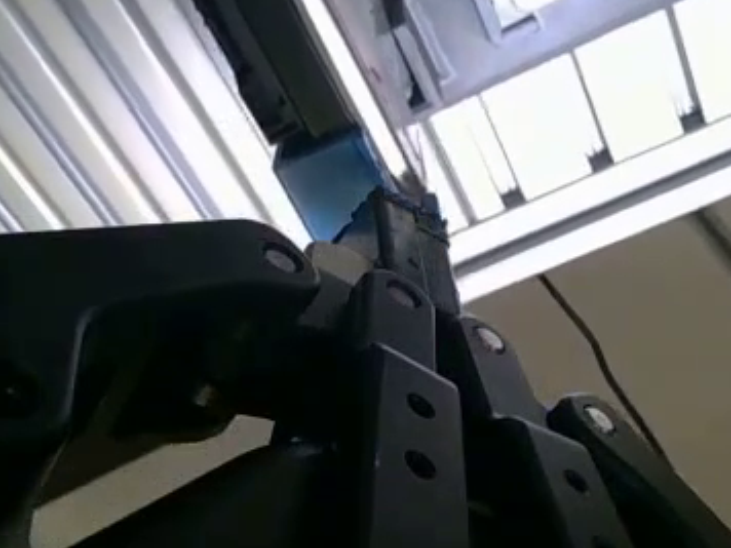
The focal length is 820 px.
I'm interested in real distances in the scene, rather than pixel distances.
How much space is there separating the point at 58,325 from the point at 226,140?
0.859 feet

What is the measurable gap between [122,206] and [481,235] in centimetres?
15.7

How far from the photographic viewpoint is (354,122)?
16.6 cm

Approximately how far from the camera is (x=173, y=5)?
1.000 ft

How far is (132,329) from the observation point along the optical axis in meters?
0.093

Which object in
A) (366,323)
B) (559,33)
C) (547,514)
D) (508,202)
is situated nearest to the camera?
(547,514)

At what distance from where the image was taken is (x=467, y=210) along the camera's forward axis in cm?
35.4

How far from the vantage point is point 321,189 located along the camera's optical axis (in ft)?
0.559

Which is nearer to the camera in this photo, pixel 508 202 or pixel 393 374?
pixel 393 374

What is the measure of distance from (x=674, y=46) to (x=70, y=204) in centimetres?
25.7

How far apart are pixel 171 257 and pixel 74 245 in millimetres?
12

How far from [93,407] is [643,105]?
28.6 centimetres

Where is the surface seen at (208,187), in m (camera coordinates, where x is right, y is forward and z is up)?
(-0.067, 0.347, 0.037)

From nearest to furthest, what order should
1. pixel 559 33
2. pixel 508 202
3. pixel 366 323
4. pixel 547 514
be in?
pixel 547 514 → pixel 366 323 → pixel 559 33 → pixel 508 202

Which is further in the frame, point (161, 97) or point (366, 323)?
point (161, 97)

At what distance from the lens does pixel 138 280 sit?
0.094 metres

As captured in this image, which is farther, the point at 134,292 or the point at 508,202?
the point at 508,202

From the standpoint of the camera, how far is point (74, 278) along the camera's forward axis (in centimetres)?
8.9

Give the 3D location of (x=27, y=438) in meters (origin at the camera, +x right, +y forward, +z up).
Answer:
(-0.028, 0.068, -0.014)

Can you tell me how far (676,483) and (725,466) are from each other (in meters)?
1.381

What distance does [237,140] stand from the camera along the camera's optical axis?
1.100ft

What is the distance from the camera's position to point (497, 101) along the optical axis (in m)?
0.327

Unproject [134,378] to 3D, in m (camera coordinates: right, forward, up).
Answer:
(-0.028, 0.100, -0.013)
